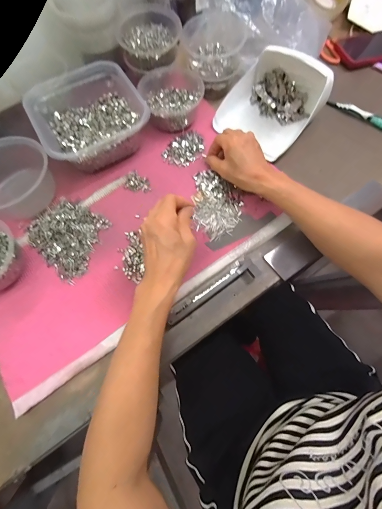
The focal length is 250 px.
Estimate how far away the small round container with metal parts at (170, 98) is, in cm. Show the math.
Edges: (172, 64), (172, 132)
Physical span ≈ 12.9 cm
Span in the image = 132 - 64 = 68 px
Depth = focal length × physical span / span in the image = 250 × 12.9 / 68 = 47.4 cm
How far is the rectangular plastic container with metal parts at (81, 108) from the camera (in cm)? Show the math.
Edges: (40, 142), (139, 94)
Physical span ≈ 19.4 cm
Span in the image = √((139 - 40)² + (142 - 94)²) = 110 px
Depth = focal length × physical span / span in the image = 250 × 19.4 / 110 = 44.1 cm
